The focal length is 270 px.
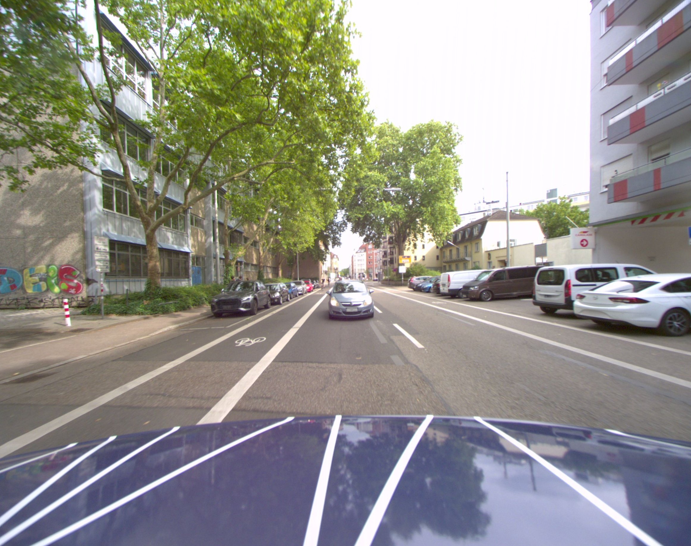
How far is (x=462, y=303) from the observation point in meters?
16.5

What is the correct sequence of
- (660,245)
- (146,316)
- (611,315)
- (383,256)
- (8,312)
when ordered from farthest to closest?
(383,256) → (660,245) → (8,312) → (146,316) → (611,315)

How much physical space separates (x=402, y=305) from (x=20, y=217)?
20.8 meters

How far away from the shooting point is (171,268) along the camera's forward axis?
66.5ft

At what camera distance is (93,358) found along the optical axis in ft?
21.3

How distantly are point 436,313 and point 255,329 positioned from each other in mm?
7573

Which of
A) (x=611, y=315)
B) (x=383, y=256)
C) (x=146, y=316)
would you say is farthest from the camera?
(x=383, y=256)

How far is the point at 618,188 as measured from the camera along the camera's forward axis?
12942 millimetres

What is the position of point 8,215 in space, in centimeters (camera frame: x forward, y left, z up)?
(1369, 1754, 298)

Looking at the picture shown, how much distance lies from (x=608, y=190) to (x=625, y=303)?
32.8 ft

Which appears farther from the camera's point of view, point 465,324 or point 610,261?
point 610,261

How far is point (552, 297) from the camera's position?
31.7 feet

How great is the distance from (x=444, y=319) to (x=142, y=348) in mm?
9815

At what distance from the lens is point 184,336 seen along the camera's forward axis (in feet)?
28.3

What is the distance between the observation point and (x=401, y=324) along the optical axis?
924 cm

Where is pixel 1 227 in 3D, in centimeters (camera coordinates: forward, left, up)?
(1369, 1794, 233)

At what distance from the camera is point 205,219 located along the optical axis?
1057 inches

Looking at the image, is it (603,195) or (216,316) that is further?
(603,195)

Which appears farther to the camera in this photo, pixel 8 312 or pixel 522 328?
pixel 8 312

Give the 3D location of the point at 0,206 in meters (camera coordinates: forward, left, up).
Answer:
(13.70, 17.96, 3.44)

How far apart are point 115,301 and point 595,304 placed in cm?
2118

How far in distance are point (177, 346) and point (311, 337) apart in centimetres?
366

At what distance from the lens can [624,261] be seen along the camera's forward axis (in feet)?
51.1
